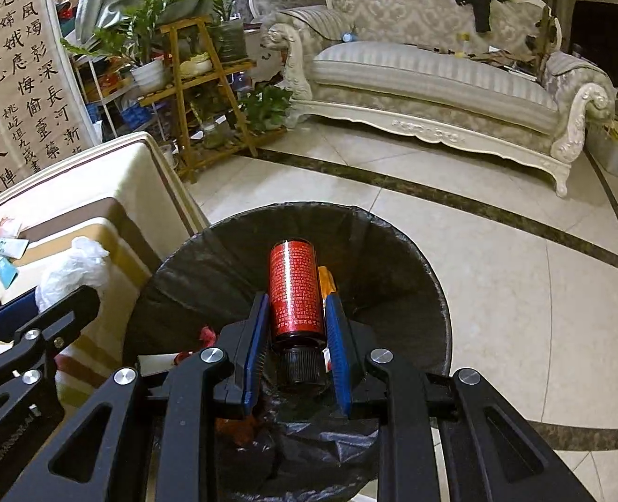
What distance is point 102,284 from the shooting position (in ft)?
0.59

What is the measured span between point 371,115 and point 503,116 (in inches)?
26.34

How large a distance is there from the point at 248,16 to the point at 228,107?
71.42 inches

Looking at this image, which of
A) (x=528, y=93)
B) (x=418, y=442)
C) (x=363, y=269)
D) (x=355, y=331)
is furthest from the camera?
(x=528, y=93)

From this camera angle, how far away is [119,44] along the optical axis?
801mm

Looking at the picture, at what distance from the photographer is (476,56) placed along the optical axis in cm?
104.2

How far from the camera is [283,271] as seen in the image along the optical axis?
0.13 metres

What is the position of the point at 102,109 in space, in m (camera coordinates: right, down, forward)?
(-0.971, -0.646, 0.977)

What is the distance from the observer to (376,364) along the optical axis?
75 mm

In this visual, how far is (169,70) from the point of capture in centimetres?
97.6

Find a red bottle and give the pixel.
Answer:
[296,295]

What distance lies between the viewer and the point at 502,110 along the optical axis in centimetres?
94.4

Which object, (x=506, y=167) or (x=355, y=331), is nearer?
(x=355, y=331)

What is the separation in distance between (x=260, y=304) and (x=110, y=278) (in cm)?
16.7

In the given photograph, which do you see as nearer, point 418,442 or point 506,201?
point 418,442

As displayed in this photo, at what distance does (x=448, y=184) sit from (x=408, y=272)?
111.3 centimetres

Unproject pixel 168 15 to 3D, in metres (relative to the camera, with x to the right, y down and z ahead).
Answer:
(-0.667, -1.112, 0.906)

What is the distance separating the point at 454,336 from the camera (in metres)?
0.72
